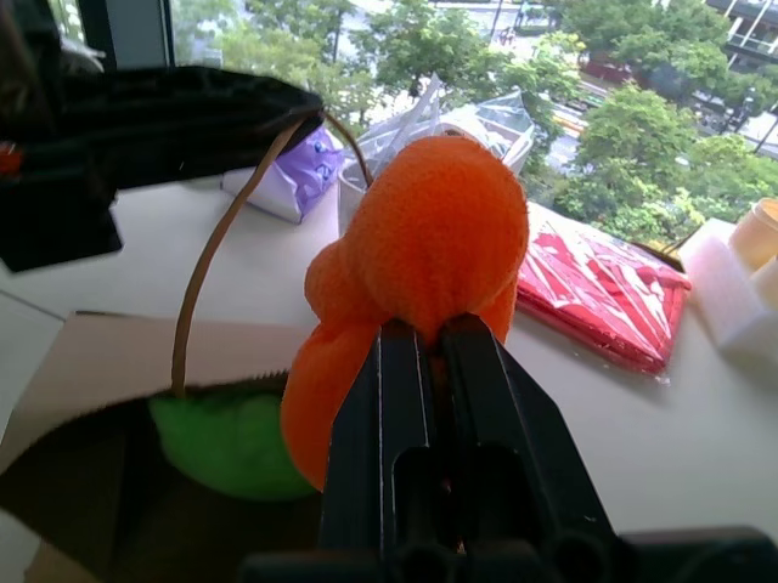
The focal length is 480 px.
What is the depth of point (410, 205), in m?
0.09
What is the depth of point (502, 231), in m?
0.09
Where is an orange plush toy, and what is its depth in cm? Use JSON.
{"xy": [433, 245], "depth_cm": 8.9}
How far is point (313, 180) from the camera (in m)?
0.53
